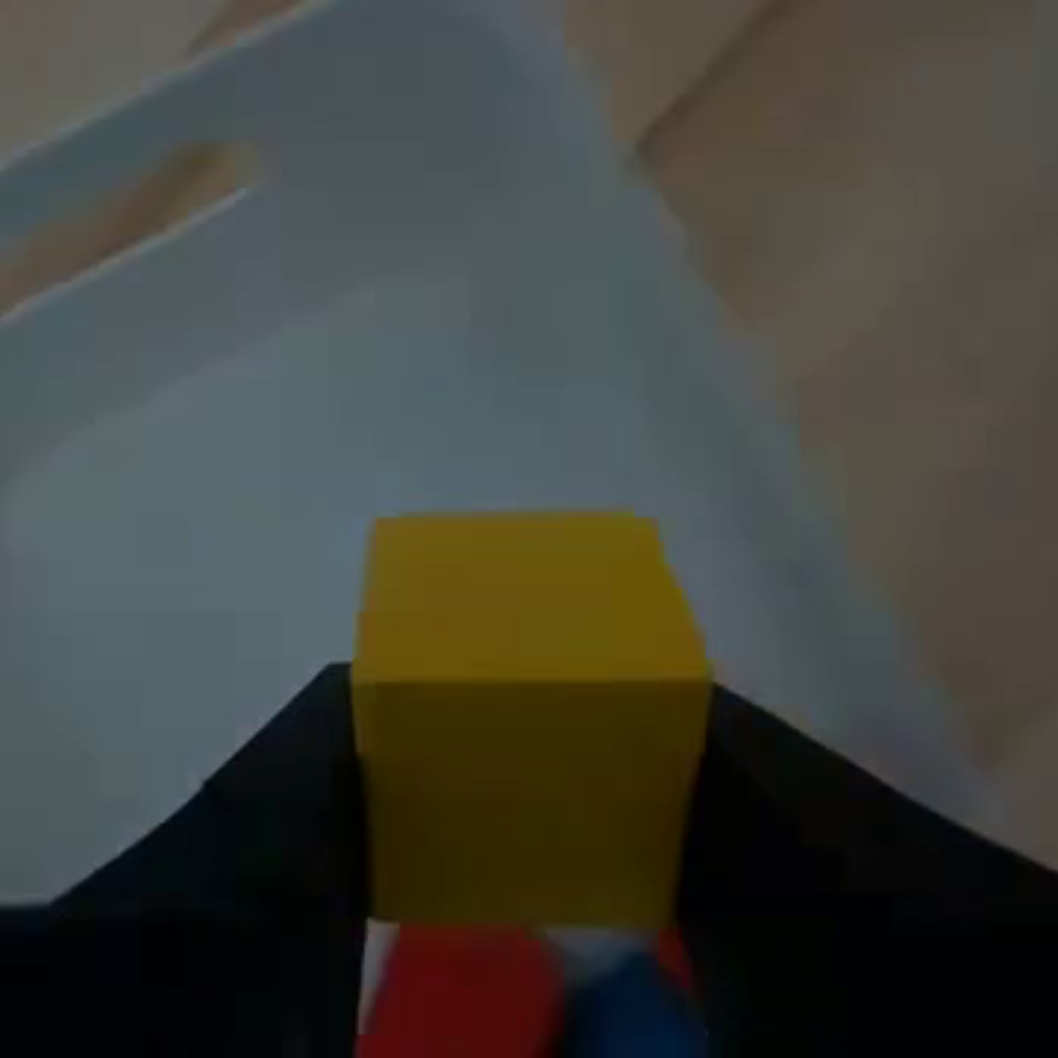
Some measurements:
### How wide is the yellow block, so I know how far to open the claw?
Around 2.9 centimetres.

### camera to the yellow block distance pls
Around 7.8 centimetres.

